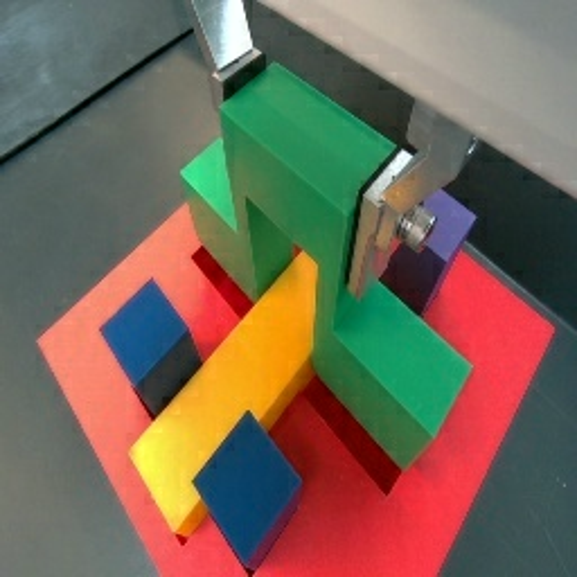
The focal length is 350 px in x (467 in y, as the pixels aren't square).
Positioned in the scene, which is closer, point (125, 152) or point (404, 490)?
point (404, 490)

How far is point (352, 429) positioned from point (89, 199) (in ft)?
0.95

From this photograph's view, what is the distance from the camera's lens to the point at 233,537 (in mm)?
125

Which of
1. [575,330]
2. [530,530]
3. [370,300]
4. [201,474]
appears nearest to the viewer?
[201,474]

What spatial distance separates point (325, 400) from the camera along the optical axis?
210 millimetres

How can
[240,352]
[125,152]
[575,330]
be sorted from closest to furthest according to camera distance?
[240,352] < [575,330] < [125,152]

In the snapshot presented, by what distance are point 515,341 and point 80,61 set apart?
17.94 inches

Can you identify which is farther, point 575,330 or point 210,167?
point 575,330

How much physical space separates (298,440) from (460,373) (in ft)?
0.29

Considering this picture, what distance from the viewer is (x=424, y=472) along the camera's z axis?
184mm

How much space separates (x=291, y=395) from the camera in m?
0.19

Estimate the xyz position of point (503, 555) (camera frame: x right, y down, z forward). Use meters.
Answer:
(0.137, 0.124, 0.215)

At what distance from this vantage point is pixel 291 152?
0.12 meters

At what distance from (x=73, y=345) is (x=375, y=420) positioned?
0.18m

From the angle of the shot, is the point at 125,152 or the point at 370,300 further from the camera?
the point at 125,152

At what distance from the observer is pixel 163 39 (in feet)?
1.41

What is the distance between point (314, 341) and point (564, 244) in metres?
0.21

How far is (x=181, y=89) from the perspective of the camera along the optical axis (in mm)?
397

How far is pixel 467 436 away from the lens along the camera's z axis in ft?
0.63

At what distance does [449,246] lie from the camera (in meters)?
0.17

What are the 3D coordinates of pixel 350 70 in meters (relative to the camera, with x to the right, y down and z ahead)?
(0.068, -0.162, 0.347)

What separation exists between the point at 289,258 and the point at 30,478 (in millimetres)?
209

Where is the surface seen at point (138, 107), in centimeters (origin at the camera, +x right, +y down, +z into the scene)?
(-15.9, -15.1, 38.7)
